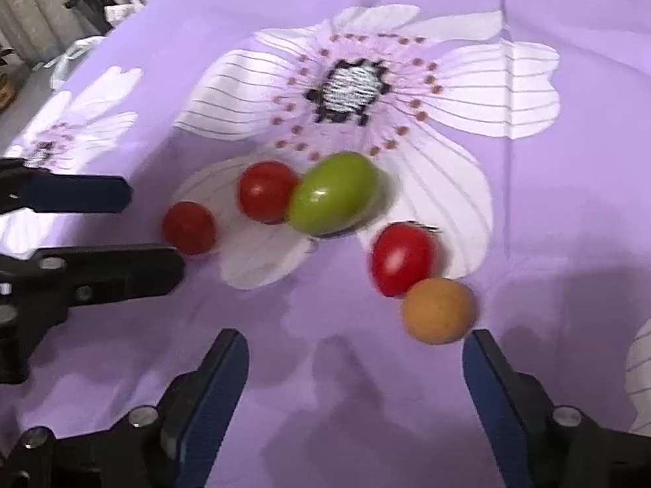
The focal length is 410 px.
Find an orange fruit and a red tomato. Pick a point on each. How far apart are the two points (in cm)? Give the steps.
Orange fruit: at (439, 310), depth ≈ 14.1 cm
Red tomato: at (401, 260), depth ≈ 15.5 cm
Offset in the image plane ≈ 2.1 cm
Depth offset = 15.5 - 14.1 = 1.4 cm
Straight-line distance = sqrt(offset in the image plane^2 + depth offset^2) = sqrt(2.1^2 + 1.4^2) = 2.5 cm
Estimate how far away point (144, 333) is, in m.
0.167
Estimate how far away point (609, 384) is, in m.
0.113
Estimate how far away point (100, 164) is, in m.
0.244
